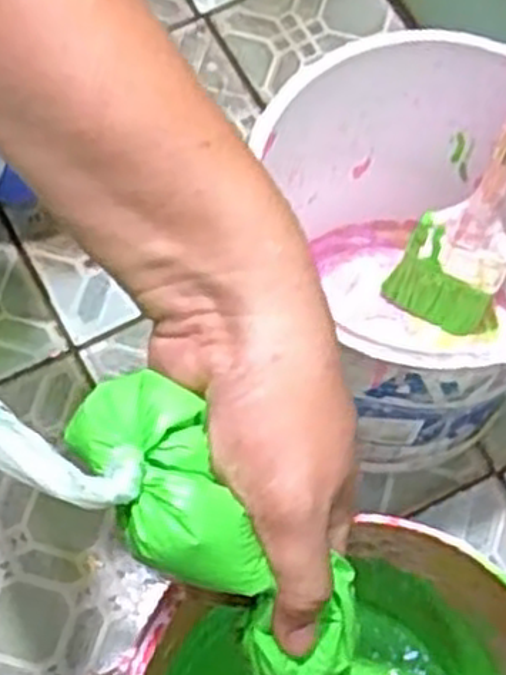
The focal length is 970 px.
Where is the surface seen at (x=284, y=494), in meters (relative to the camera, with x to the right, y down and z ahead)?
(0.010, 0.051, 0.309)

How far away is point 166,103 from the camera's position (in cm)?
30.2

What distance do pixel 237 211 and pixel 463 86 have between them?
0.288 meters

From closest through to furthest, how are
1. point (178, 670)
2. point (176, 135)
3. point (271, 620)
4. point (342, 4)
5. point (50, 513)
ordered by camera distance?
point (176, 135), point (271, 620), point (178, 670), point (50, 513), point (342, 4)

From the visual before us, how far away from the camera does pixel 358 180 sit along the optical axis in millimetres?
640

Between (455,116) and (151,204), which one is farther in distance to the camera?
(455,116)

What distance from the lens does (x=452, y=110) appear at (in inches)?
22.97

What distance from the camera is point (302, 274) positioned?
0.318m

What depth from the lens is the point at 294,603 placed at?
0.323 metres

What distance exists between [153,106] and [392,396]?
0.246m

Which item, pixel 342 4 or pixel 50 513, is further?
pixel 342 4

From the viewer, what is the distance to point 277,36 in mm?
775

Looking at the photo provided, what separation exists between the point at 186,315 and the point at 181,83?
72 mm

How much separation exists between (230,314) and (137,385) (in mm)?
40

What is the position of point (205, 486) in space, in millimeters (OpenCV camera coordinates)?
(-15, 48, 311)

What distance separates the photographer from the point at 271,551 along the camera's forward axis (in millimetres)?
316

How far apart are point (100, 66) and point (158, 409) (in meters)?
0.105

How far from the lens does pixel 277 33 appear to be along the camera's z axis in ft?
2.543

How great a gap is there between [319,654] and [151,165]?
0.600ft

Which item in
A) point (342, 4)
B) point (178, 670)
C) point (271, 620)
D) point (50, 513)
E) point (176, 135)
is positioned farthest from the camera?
point (342, 4)

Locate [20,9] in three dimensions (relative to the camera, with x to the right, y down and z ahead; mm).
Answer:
(-66, -92, 290)

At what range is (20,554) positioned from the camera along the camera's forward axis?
23.35 inches
